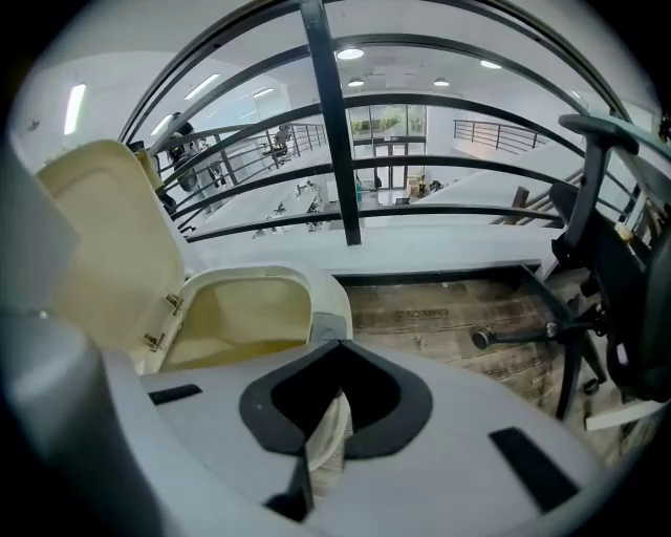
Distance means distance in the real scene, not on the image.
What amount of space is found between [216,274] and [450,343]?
0.63 meters

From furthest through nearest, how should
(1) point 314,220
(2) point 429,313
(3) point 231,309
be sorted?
(1) point 314,220 > (2) point 429,313 > (3) point 231,309

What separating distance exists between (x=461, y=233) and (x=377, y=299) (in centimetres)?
50.4

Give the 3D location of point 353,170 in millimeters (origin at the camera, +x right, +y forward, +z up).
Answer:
(48, 449, 286)

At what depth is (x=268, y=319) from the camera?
0.710 feet

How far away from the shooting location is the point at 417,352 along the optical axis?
16.59 inches

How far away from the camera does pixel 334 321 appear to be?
132 millimetres

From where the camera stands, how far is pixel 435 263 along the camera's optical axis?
544mm

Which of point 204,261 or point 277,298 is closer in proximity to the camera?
point 277,298

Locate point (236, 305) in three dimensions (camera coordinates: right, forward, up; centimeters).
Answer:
(-15.8, 21.7, -6.6)

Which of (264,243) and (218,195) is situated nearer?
(218,195)

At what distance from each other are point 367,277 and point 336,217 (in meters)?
0.26

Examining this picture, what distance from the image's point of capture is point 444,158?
15.07 inches

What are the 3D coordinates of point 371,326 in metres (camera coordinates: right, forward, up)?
(0.112, 0.508, -0.216)

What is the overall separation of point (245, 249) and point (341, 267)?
58.5 cm

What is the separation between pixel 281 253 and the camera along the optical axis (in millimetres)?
737

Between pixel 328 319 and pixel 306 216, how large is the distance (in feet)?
1.74

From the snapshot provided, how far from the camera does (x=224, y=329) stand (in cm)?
22.1

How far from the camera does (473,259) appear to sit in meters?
0.52

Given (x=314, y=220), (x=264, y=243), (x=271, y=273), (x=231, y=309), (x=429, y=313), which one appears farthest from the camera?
(x=264, y=243)

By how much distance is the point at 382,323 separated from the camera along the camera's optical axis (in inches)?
20.00

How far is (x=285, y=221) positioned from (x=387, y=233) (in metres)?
0.44
